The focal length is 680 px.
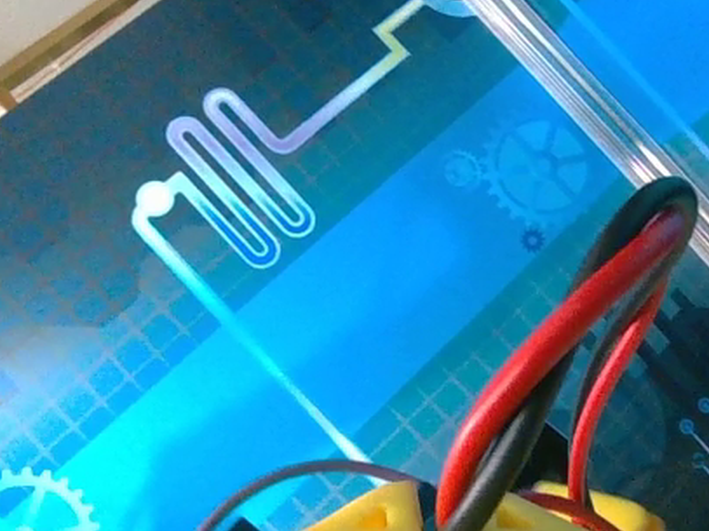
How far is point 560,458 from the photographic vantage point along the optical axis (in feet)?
0.94

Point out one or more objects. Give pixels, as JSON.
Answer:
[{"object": "black cable", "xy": [565, 352]}]

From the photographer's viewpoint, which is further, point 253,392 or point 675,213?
point 253,392

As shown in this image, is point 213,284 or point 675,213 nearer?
point 675,213

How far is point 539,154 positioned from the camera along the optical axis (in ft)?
2.72

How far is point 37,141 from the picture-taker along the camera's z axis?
0.80m

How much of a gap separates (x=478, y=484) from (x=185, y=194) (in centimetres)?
76.4

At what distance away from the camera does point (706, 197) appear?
0.79 m

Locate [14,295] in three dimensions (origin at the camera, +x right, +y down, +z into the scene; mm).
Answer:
(-362, 32, 777)

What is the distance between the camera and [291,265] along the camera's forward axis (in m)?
0.79

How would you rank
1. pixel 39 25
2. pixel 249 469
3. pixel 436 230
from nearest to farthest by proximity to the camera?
1. pixel 249 469
2. pixel 436 230
3. pixel 39 25

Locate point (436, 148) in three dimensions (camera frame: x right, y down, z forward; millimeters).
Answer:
(100, -141, 824)

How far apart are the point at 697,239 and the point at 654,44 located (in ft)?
0.84

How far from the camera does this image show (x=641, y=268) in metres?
0.07

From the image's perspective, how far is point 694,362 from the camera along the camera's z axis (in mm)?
795

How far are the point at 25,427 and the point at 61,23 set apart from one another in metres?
2.19

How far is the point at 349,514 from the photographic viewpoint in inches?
3.25

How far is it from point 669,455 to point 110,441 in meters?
0.64
